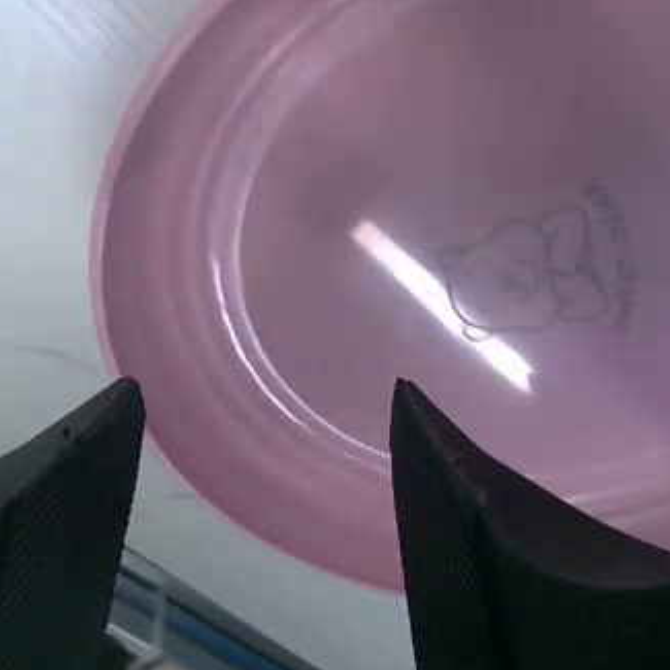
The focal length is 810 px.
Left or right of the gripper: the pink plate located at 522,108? right
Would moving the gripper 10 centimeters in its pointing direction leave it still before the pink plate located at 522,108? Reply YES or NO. NO
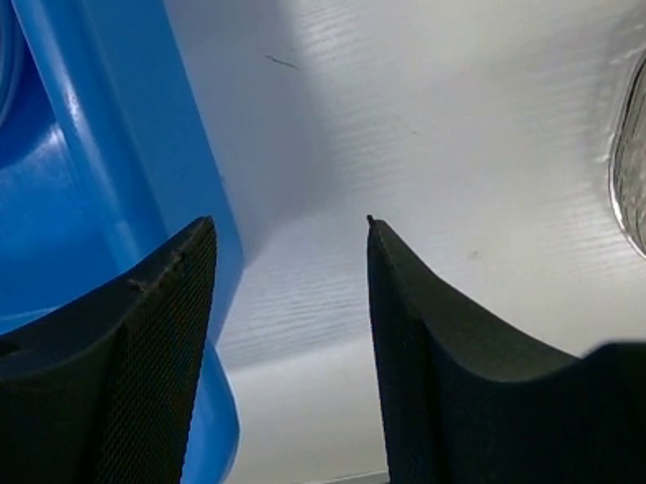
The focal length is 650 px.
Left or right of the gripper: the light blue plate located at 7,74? left
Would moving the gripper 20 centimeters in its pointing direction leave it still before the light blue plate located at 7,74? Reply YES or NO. NO
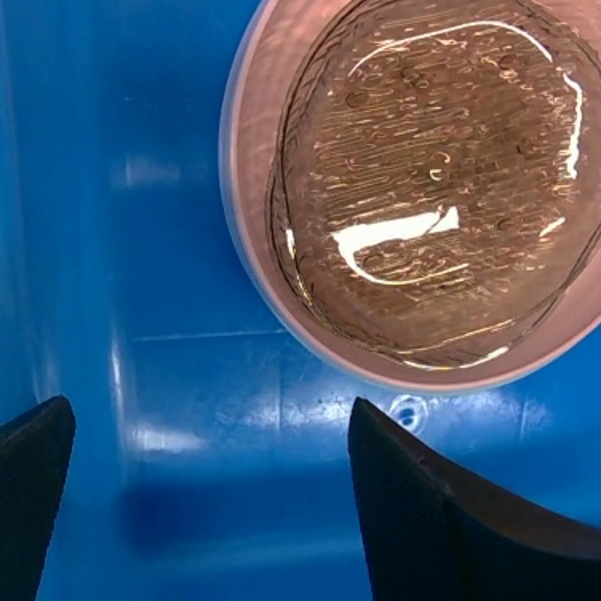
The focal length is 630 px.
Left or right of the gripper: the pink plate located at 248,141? right
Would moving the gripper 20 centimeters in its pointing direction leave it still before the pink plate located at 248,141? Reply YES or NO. NO
